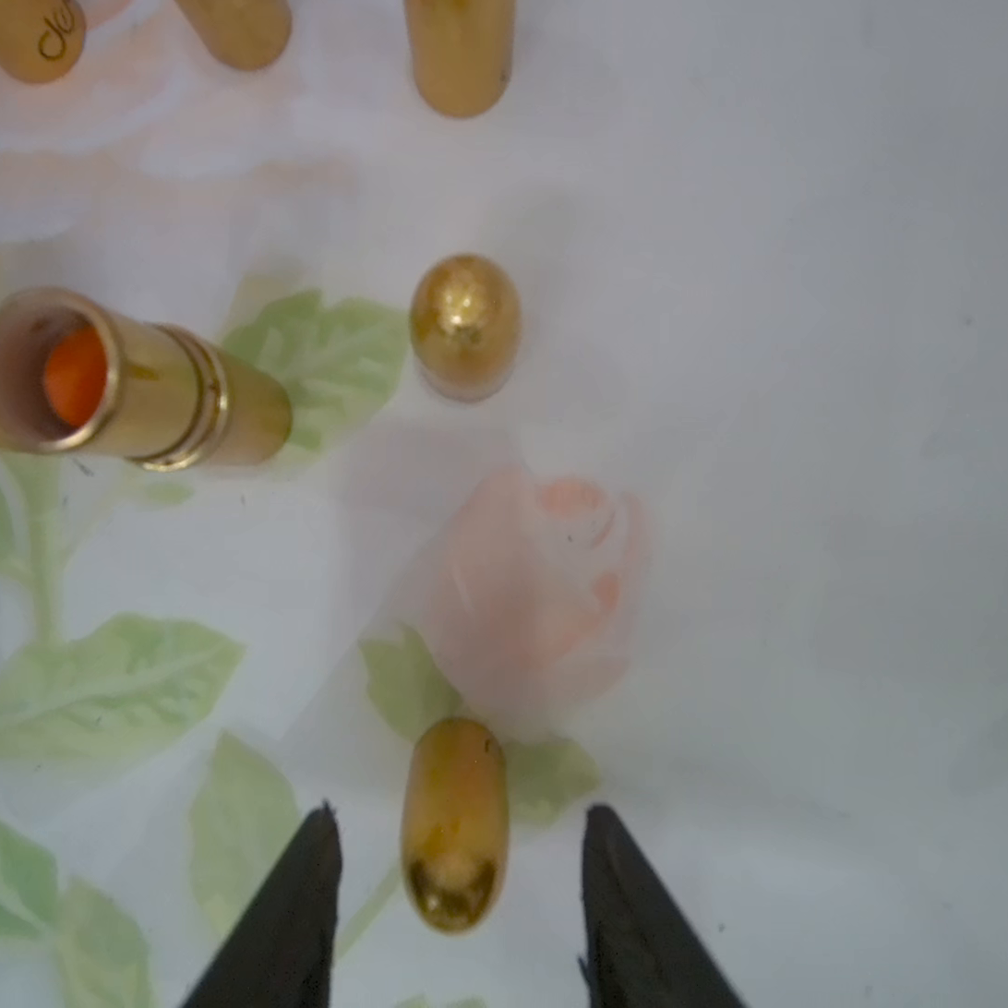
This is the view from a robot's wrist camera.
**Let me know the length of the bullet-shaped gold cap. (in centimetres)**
3.6

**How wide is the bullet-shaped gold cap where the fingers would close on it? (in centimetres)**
1.7

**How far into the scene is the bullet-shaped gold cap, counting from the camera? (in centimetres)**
9.9

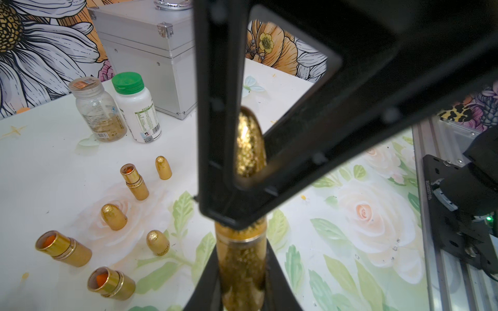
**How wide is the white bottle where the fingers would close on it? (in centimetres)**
4.9

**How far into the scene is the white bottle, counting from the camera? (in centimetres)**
27.9

